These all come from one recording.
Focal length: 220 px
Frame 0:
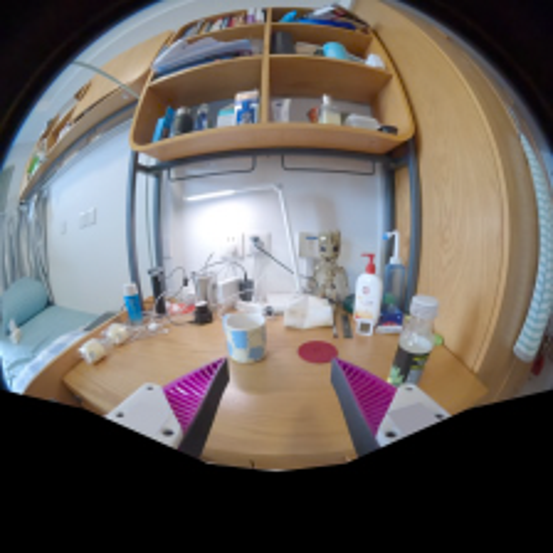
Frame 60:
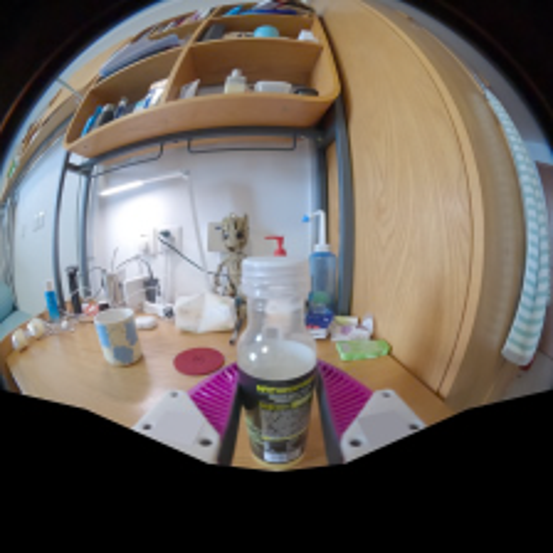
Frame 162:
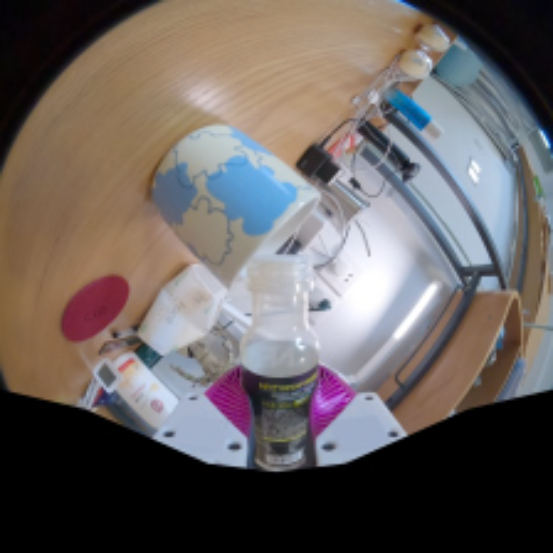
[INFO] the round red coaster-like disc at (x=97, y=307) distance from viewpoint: 135 mm
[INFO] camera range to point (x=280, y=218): 91 mm
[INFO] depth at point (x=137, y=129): 66 mm
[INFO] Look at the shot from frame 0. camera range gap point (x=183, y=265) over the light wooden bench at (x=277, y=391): 454 mm
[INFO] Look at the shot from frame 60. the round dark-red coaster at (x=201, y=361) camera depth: 317 mm
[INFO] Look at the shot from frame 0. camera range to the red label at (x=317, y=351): 442 mm
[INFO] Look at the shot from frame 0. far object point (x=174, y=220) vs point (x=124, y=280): point (x=124, y=280)
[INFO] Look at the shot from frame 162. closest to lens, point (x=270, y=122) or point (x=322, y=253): point (x=270, y=122)
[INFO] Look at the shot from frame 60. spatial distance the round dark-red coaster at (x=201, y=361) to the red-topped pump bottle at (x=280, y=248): 262 mm
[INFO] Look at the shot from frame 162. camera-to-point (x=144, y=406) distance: 237 mm
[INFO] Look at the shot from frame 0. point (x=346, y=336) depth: 500 mm
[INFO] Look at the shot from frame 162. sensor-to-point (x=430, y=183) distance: 467 mm
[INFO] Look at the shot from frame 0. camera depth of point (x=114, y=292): 911 mm
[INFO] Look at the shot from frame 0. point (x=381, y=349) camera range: 427 mm
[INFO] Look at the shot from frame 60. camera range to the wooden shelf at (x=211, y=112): 382 mm
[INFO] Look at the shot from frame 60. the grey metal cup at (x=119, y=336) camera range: 258 mm
